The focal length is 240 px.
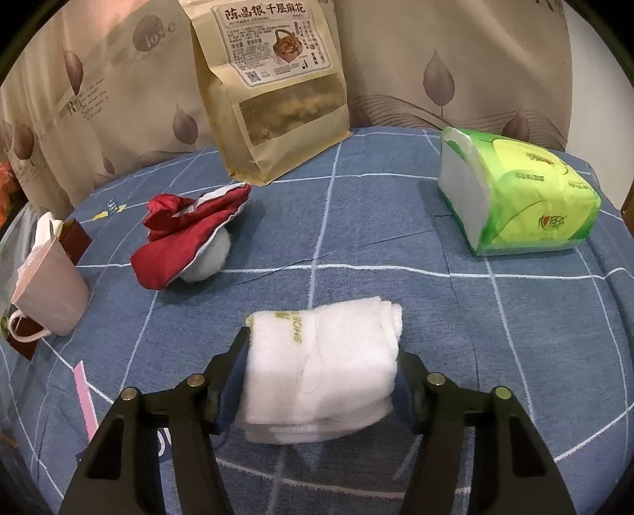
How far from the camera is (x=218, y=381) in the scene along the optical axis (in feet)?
0.244

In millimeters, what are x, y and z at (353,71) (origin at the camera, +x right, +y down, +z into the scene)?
(55, -288, 265)

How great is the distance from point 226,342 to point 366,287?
0.092 m

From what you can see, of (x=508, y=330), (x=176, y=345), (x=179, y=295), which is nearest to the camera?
(x=508, y=330)

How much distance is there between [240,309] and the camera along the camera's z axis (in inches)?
5.87

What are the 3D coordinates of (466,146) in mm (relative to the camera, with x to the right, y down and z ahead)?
(101, -82, 125)

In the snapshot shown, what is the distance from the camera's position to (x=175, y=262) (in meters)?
0.134

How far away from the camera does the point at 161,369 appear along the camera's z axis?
12.6cm

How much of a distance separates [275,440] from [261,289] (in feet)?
0.310

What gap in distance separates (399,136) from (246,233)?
0.250 metres

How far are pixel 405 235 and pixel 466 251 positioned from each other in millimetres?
48

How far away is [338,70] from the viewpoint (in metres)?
0.240

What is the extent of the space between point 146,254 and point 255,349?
0.112 m

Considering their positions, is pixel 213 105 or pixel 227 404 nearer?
pixel 227 404

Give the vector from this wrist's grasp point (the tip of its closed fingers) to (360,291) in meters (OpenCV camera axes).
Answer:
(0.026, -0.023, 0.015)

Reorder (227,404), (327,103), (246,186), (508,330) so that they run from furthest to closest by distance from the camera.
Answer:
(327,103)
(246,186)
(508,330)
(227,404)

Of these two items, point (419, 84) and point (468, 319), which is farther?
point (419, 84)

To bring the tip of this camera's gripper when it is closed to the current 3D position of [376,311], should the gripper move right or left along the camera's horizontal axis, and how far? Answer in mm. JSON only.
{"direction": "right", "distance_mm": 26}

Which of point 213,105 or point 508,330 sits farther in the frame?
point 213,105

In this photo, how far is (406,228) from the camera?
174mm

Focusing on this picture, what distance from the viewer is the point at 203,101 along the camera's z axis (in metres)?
0.198

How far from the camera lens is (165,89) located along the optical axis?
0.957ft

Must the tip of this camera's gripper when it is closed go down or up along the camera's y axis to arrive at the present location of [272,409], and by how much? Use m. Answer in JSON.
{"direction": "down", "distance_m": 0.020}

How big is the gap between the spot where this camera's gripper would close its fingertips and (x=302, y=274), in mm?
46

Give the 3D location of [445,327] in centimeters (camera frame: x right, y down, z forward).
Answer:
(7.2, 3.3, 12.0)

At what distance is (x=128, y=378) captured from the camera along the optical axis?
122mm

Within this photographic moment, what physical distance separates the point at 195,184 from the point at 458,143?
1.009ft
